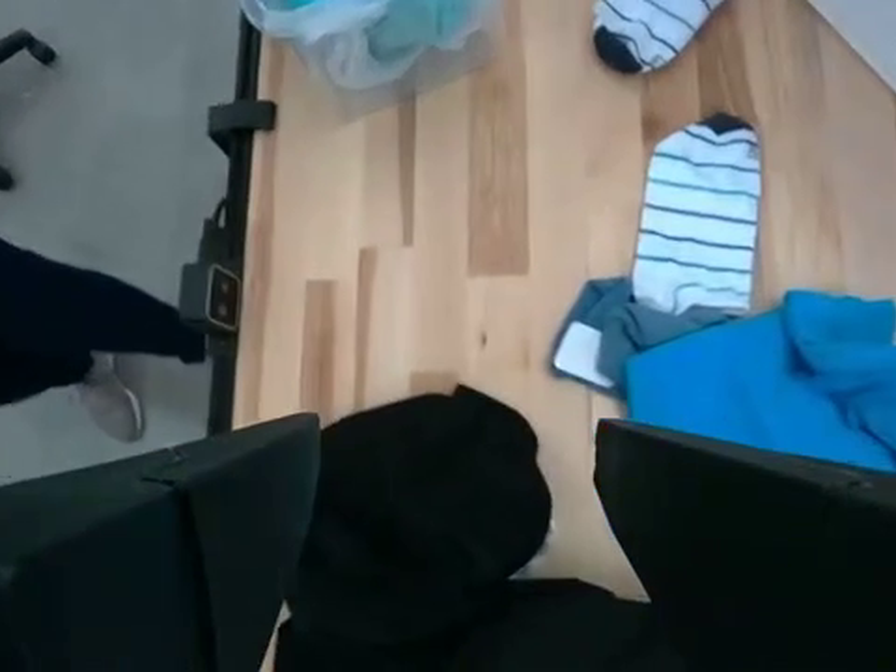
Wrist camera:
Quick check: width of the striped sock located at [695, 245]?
3.1 in
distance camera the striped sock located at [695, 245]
17.3 in
